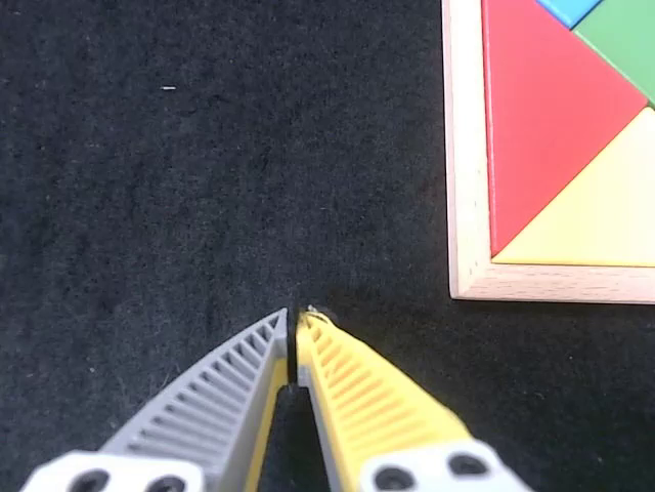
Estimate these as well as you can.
Checking: how far is the spot at (176, 214) from my camera right now?
Answer:
0.146 meters.
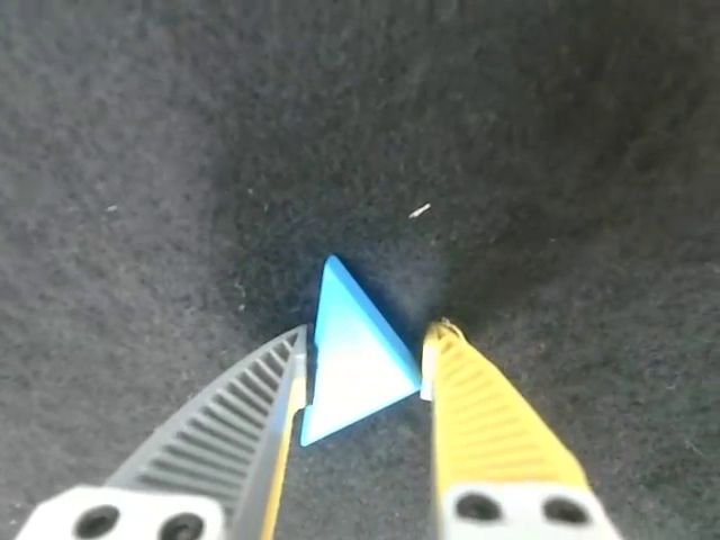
Checking: how far is the spot at (384, 276) from my camera right now?
Answer:
0.108 meters.
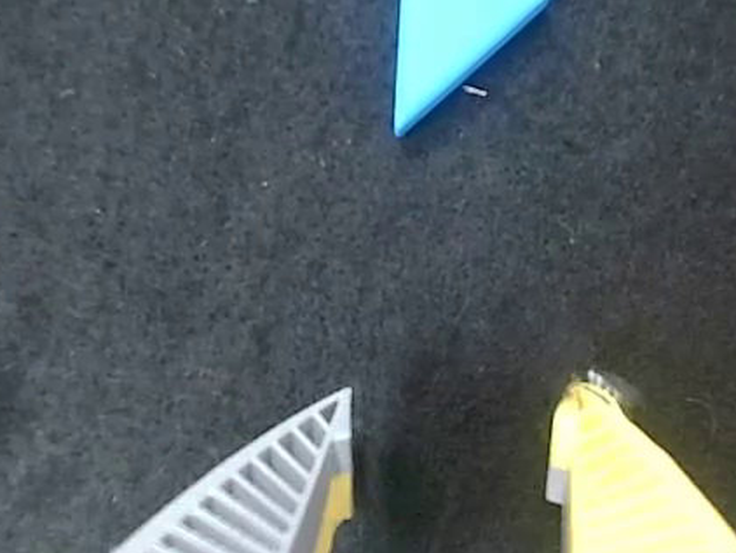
Checking: how far is the spot at (333, 471) from my camera right now?
Answer:
0.115 meters.
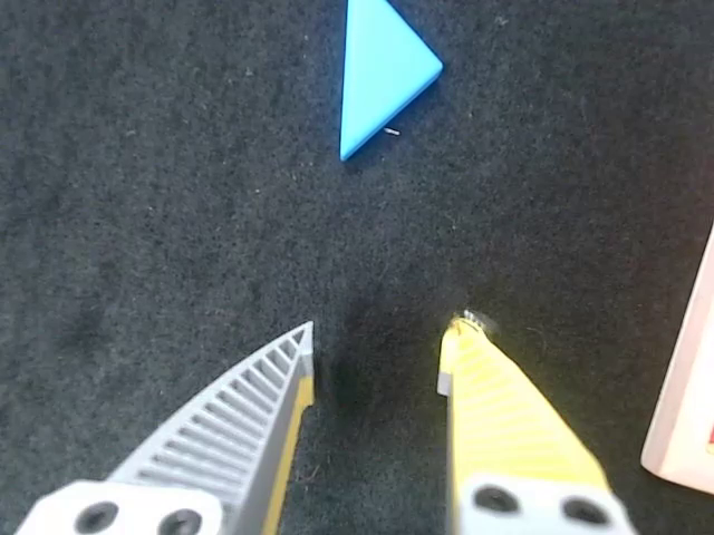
Checking: how far is the spot at (463, 268) from my camera right now?
Answer:
0.138 meters.
